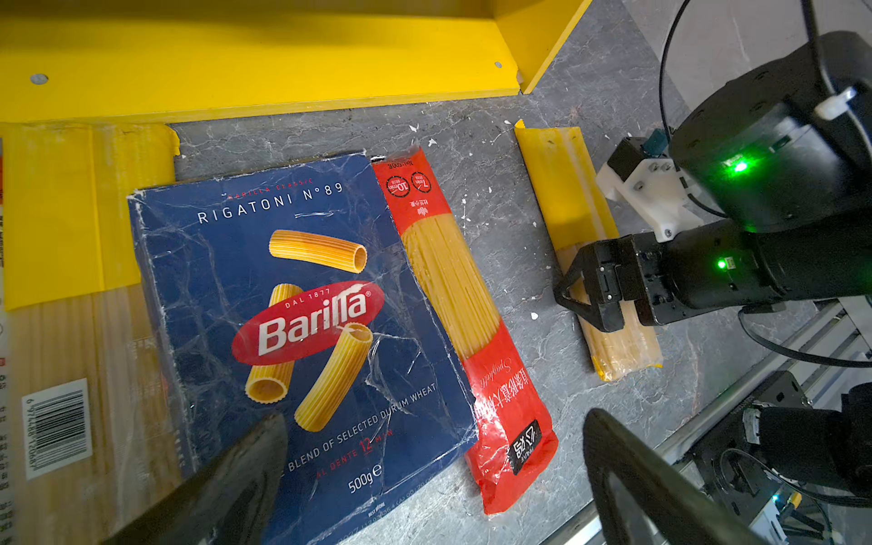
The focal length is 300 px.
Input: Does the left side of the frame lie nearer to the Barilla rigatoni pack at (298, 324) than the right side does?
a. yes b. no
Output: a
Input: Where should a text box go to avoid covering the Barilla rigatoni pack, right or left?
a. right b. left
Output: a
